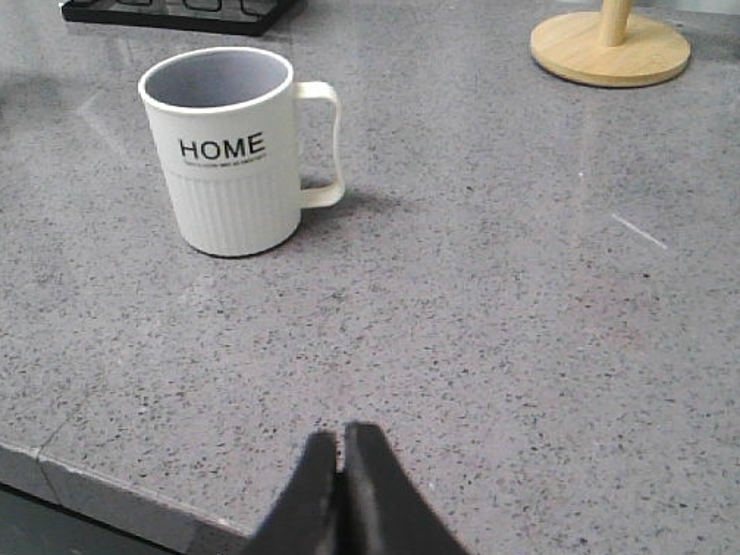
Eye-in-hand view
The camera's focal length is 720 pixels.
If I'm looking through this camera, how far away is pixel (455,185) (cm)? 47.6 centimetres
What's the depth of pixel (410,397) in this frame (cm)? 33.6 centimetres
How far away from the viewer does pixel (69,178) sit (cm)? 49.7 centimetres
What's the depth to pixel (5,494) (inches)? 14.8 inches
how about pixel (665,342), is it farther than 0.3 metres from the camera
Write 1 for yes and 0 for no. 1
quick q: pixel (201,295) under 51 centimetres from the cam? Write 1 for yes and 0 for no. 1
